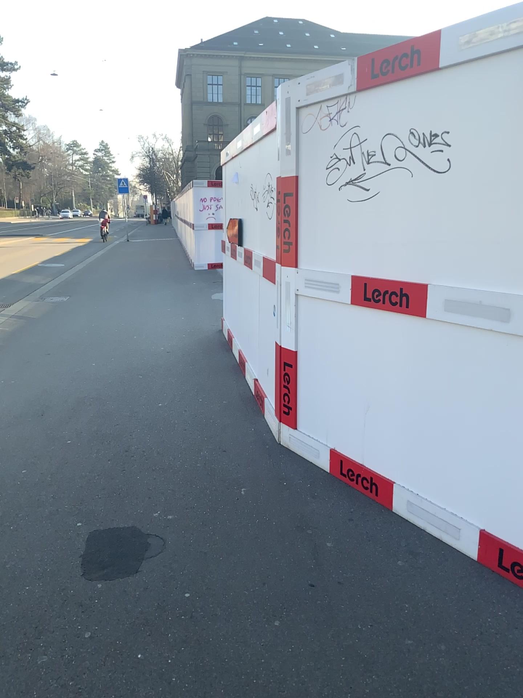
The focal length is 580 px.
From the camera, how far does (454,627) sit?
2033 millimetres

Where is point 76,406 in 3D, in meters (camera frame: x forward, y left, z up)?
(4.41, 1.41, -0.50)

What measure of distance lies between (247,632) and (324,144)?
2267 mm

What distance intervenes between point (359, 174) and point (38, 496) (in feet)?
7.64

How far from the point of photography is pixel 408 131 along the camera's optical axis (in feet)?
8.11

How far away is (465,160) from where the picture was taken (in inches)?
88.1

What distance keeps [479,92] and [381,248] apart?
0.78 metres

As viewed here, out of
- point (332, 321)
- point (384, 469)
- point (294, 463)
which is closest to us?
point (384, 469)

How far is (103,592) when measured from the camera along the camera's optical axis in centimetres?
225

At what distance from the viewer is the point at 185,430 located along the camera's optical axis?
389cm

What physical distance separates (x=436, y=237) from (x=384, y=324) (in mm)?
514

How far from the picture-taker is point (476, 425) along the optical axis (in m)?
2.38

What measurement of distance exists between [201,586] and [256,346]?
92.5 inches

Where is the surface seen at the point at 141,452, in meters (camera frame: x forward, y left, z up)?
(3.55, 0.73, -0.68)

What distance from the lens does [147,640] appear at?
6.56 ft

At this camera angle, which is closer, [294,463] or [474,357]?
[474,357]

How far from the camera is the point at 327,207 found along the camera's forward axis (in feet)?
9.88

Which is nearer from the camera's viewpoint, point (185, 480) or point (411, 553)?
point (411, 553)

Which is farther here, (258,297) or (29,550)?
(258,297)

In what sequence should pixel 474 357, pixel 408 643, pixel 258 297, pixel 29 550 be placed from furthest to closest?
pixel 258 297 > pixel 29 550 > pixel 474 357 > pixel 408 643

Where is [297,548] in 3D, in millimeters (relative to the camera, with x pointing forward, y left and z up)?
(2549, -161, -913)

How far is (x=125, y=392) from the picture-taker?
4.70m

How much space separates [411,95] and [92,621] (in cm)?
242
